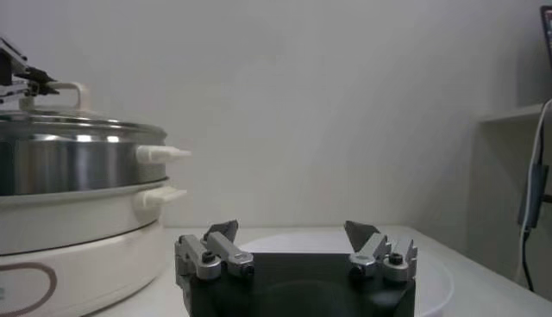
What depth does the camera see pixel x=323, y=65 at? No need to be exact.

about 71 cm

the depth at pixel x=156, y=113? No need to be exact.

about 71 cm

Is pixel x=456, y=232 at less than 34 cm from the camera?

no

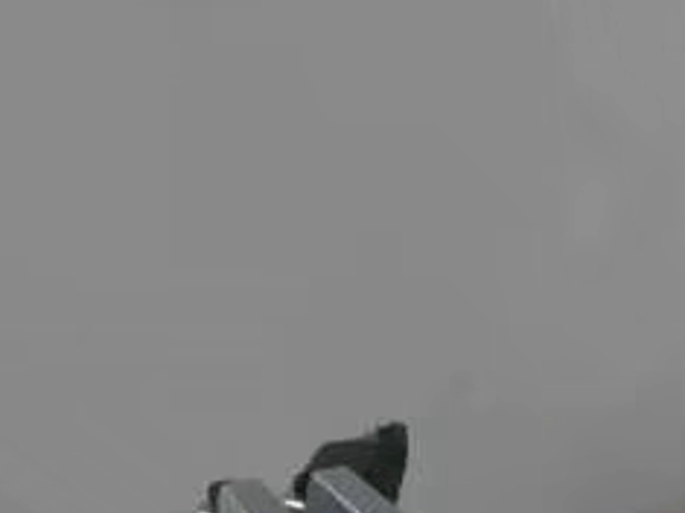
What depth does the camera see pixel x=234, y=333 at? No need to be exact.

about 67 cm

the depth at pixel x=313, y=56? No need to be exact.

about 62 cm

Is pixel x=671, y=167 at less than 30 cm from the camera?

no

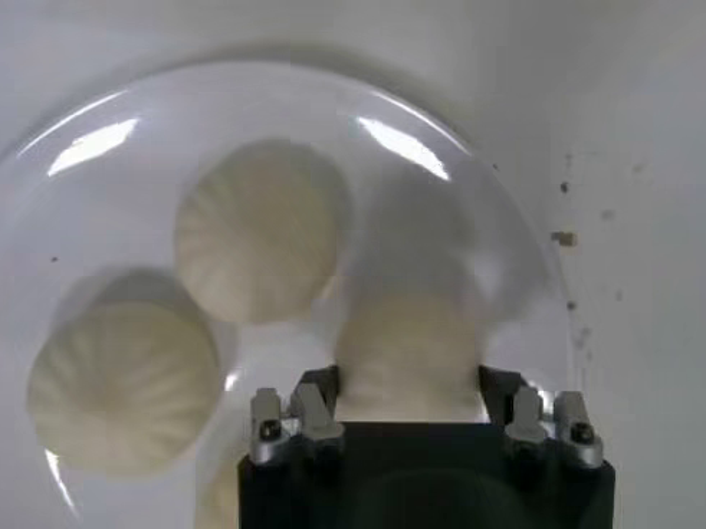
What depth does the camera see pixel x=541, y=39 at? No need to be exact.

about 27 cm

the depth at pixel x=112, y=196? No need to be exact.

about 24 cm

Is pixel x=230, y=483 at less than 40 cm from the camera?

yes

